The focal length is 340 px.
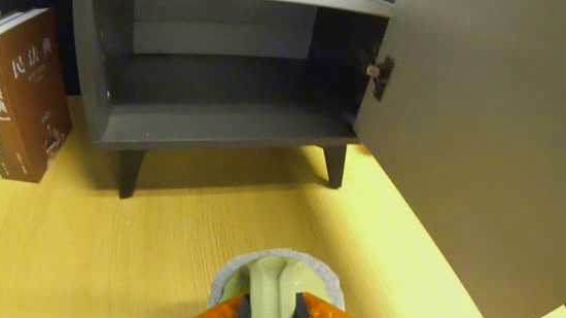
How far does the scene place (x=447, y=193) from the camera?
0.952ft

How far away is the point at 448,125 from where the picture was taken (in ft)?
0.93

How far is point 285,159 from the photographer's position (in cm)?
56.5

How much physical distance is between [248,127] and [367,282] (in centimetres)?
27.5

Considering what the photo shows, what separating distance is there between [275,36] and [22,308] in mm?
637

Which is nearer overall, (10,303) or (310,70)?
(10,303)

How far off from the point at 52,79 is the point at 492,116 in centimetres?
59.8

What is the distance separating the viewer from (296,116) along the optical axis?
0.45 m

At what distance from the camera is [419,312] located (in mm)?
361

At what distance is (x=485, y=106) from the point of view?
9.43 inches

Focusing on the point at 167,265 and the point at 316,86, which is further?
the point at 316,86

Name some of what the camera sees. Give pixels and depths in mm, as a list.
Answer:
- counter (45, 265): 309 mm

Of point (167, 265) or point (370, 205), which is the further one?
point (370, 205)

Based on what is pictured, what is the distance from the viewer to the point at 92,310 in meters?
0.28

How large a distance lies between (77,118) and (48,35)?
208mm

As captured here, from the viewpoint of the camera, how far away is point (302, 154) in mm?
582

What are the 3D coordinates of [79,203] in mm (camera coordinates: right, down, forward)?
(-285, 74, 398)

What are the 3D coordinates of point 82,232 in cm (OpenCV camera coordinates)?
(-25.9, 11.1, 36.3)
